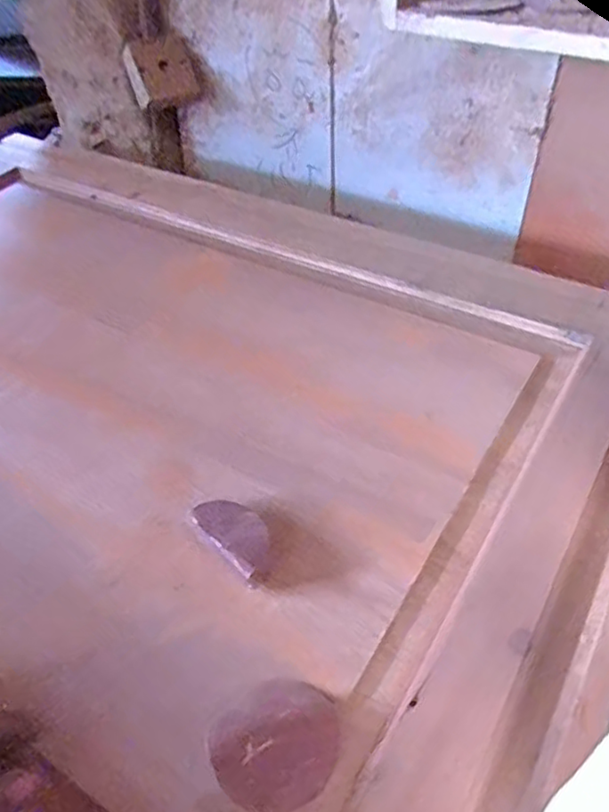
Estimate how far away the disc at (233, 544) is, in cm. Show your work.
Opposite edges: (195, 505), (265, 576)
Real size: about 8.0 cm
Apparent size = sqrt((265 - 195)^2 + (576 - 505)^2) = 100 px
Focal length: about 640 px
Depth = focal length * real size / apparent size = 640 * 8.0 / 100 = 51.2 cm
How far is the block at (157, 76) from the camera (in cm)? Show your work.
Opposite edges: (154, 38), (177, 107)
Real size: about 11.5 cm
Apparent size = sqrt((177 - 154)^2 + (107 - 38)^2) = 73 px
Depth = focal length * real size / apparent size = 640 * 11.5 / 73 = 100.8 cm
